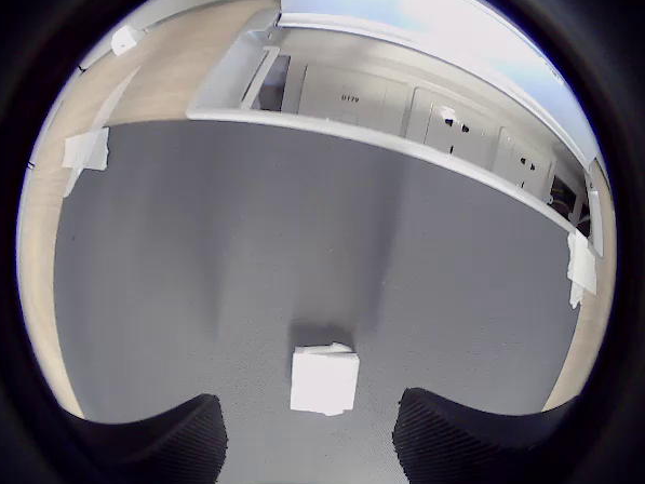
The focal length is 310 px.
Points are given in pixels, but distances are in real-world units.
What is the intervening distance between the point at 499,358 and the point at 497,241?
0.187 ft

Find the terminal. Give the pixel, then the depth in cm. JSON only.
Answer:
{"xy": [324, 379], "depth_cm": 10.3}

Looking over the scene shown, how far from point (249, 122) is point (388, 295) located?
0.310ft

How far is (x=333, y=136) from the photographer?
122 millimetres

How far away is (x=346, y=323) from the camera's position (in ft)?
0.370

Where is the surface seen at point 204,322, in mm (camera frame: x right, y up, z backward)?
(-48, -33, -113)

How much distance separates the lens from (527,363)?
107 millimetres

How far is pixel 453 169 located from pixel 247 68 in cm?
12.4

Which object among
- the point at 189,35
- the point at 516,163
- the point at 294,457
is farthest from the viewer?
the point at 516,163

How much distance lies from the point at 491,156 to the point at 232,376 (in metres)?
0.258

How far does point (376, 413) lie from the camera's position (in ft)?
0.353

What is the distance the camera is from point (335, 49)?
0.643ft

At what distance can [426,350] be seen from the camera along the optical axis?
0.111 metres

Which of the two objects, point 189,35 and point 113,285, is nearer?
point 113,285

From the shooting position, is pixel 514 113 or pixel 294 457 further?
pixel 514 113

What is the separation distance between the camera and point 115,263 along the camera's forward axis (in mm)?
117

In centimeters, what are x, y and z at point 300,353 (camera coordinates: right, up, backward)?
(-0.8, -4.0, -10.4)

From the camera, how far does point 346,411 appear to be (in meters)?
0.108
